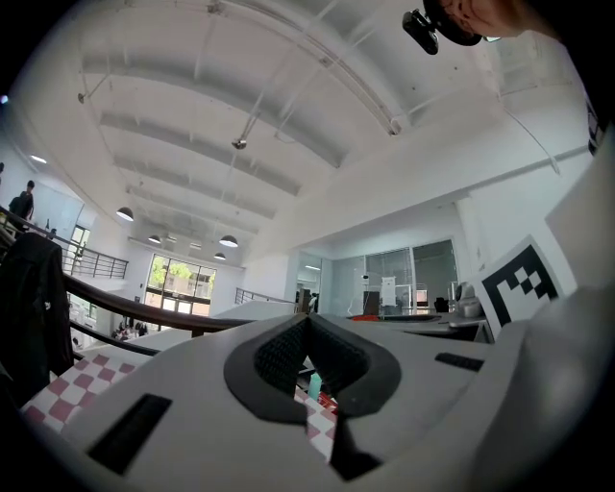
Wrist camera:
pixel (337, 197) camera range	2.51 meters
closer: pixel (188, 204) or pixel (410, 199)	Pixel (410, 199)
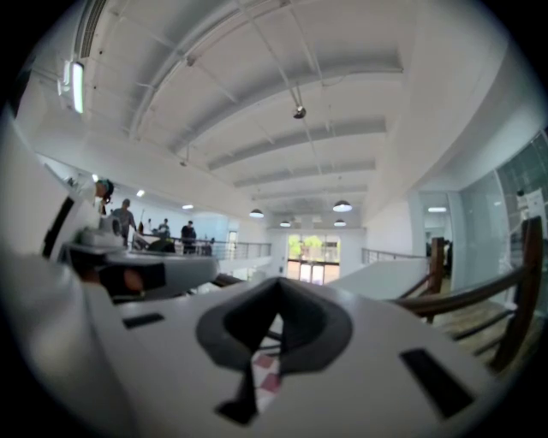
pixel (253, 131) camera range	2.93 meters
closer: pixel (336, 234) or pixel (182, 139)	Pixel (182, 139)
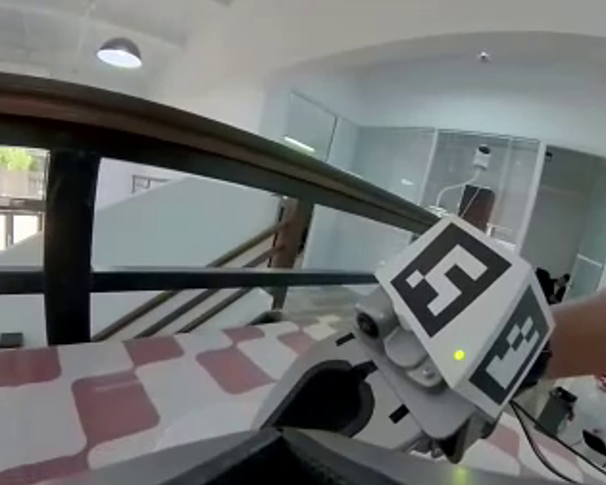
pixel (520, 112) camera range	2.62 meters
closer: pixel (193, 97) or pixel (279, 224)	Pixel (279, 224)
